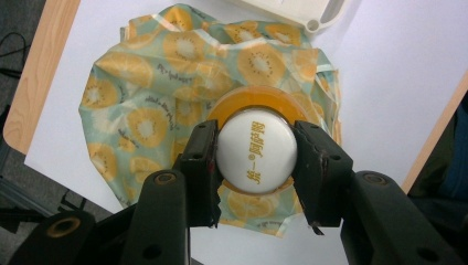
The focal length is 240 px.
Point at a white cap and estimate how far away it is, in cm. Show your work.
Position in the image: (257, 146)
Opposite edges: (256, 109), (256, 192)
Span in pixels = 192 - 109 = 83 px
Physical span ≈ 3.3 cm
Distance from the camera = focal length * physical span / span in pixels = 240 * 3.3 / 83 = 9.5 cm
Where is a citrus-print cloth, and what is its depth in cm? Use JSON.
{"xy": [184, 57], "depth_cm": 24.1}
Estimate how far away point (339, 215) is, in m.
0.08
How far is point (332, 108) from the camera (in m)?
0.26
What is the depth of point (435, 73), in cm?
28.0
